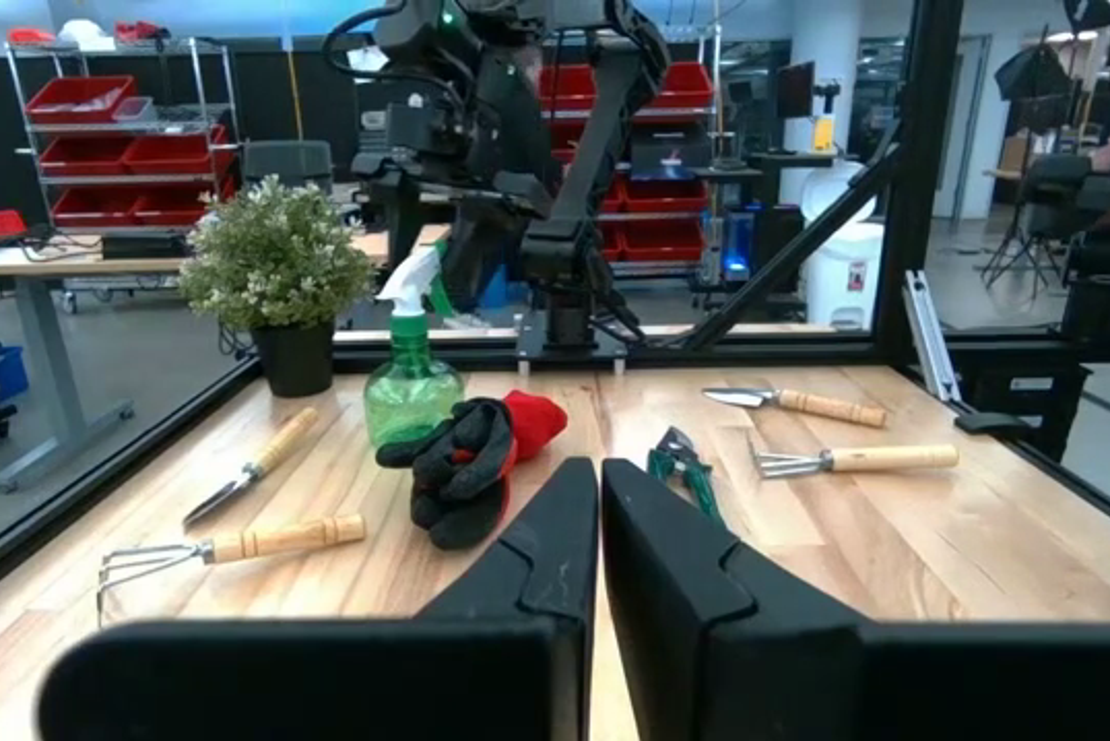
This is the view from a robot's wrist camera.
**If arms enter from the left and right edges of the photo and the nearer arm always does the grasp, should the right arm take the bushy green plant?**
No

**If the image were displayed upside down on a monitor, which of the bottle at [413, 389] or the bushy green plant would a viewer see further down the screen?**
The bushy green plant

